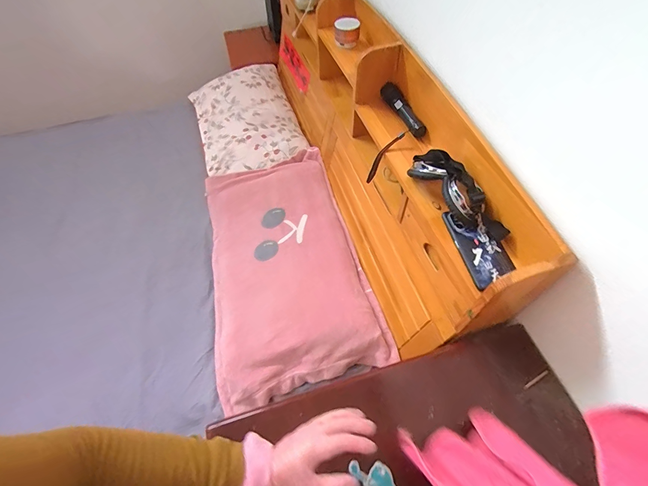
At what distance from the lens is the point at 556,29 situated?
1.457 meters

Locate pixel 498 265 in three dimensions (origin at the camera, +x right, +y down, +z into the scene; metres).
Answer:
(0.292, 0.038, 0.541)

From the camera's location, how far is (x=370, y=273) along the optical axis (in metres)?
0.945

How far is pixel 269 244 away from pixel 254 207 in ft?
0.654

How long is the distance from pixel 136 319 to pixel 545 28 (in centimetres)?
209.0

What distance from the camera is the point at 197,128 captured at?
1.457 m

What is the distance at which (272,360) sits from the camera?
80.9cm

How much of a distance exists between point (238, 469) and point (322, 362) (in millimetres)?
429

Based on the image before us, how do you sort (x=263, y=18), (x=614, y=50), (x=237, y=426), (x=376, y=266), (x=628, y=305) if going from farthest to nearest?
(x=263, y=18), (x=614, y=50), (x=628, y=305), (x=376, y=266), (x=237, y=426)

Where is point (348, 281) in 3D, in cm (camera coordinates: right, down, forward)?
(6.9, 10.9, 90.8)

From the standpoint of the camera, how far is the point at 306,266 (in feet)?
3.109

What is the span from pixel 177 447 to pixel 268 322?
1.538 feet

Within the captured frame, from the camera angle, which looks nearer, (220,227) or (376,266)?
(376,266)

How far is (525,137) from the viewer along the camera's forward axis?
158.7 centimetres

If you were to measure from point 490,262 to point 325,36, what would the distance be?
2.780ft

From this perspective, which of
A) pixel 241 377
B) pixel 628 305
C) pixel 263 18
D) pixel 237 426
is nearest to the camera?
pixel 237 426

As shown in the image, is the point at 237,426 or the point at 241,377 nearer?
the point at 237,426

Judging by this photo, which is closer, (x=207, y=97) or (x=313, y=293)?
(x=313, y=293)

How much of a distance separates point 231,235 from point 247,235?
60 mm

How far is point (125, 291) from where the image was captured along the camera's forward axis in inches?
45.01

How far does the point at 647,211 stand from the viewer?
1119mm

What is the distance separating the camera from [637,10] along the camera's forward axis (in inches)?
48.98

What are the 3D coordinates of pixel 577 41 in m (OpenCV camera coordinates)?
(1.110, -0.880, 1.414)
